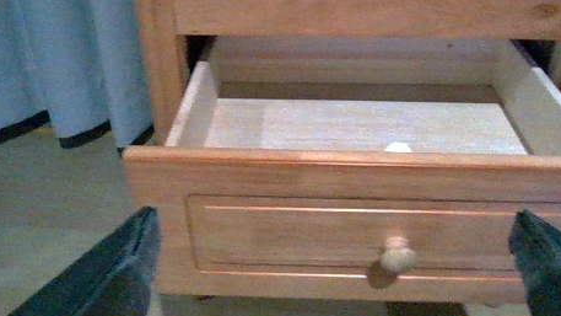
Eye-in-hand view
Q1. Looking at the wrist camera feed, what's the up/down separation between the round knob at [399, 258] and the gripper's pointing line? A rough figure will do.
A1. down: 19cm

Q2. Does the drawer at [377, 161] lie closer than 45cm to the tips of the claw? True or false?
A2. true

Q3. How far is the round knob at [399, 258] from where the picture was taken? A rough figure will do.
A3. 35cm

Q4. Should the hand be moved left or right to match up with the round knob at [399, 258]?
A4. right

